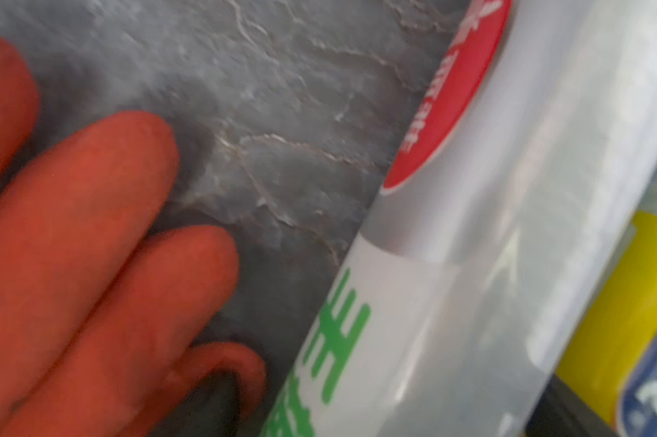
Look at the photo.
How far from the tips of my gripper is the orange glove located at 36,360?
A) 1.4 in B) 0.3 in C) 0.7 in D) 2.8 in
D) 2.8 in

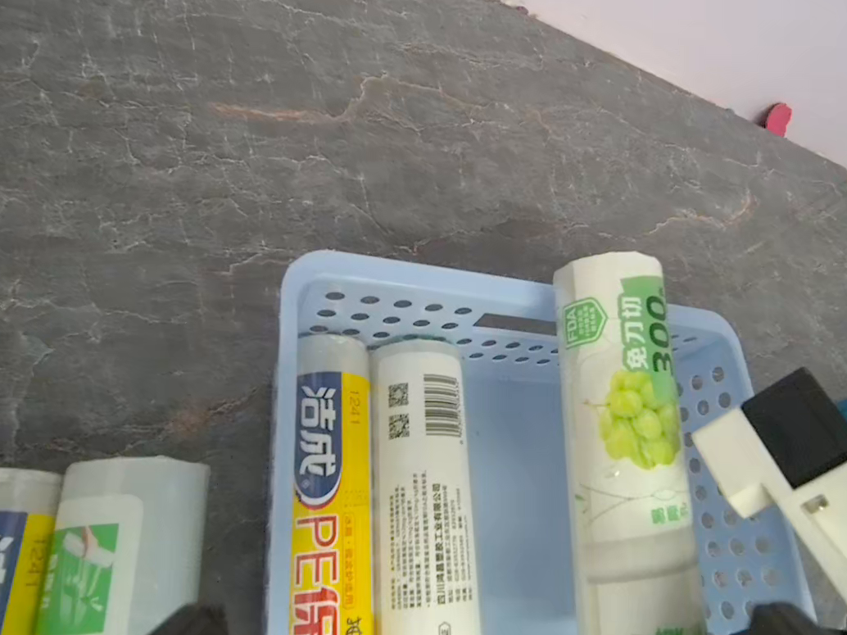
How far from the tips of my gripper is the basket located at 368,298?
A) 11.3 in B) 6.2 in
B) 6.2 in

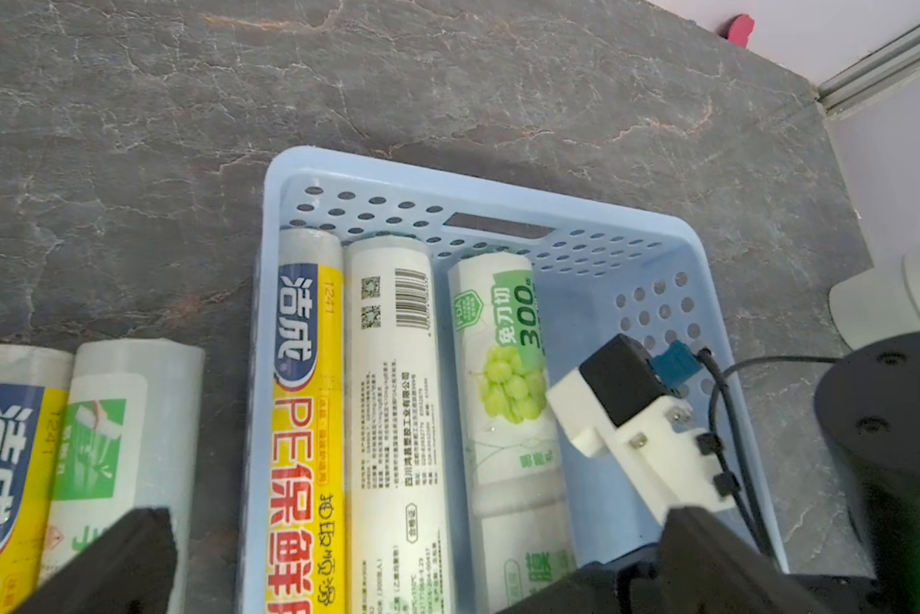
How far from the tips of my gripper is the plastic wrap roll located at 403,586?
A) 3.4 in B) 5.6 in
B) 5.6 in

